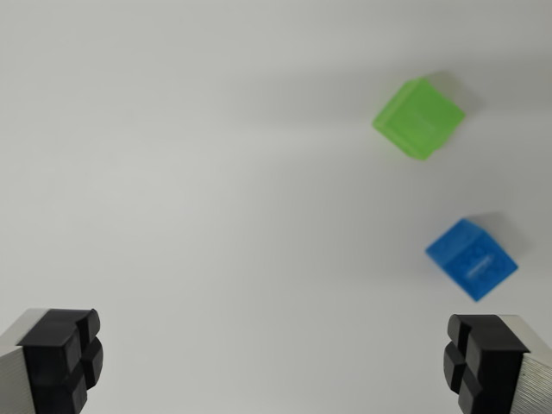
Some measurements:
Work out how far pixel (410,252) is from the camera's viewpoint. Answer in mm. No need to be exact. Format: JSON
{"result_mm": 478}
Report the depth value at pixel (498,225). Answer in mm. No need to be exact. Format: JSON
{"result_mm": 469}
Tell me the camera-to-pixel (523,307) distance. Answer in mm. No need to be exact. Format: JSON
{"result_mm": 485}
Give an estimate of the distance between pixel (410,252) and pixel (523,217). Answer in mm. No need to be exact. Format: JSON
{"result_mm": 123}
